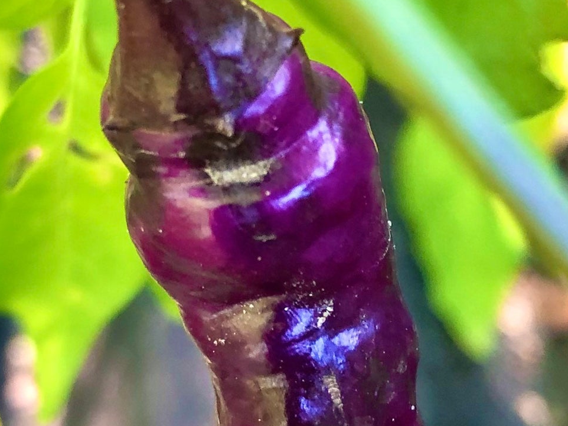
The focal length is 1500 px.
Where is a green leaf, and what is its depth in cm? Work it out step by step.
Pixel: (54, 222)
Edges: (51, 416), (81, 3)
Span in pixels = sqrt((81 - 51)**2 + (416 - 3)**2) = 414 px
Physical span ~ 5.0 cm
Depth = focal length * physical span / span in pixels = 1500 * 5.0 / 414 = 18.1 cm
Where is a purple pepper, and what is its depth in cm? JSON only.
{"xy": [293, 321], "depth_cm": 13.9}
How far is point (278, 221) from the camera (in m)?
0.134
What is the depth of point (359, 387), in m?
0.144
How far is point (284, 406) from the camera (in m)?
0.142
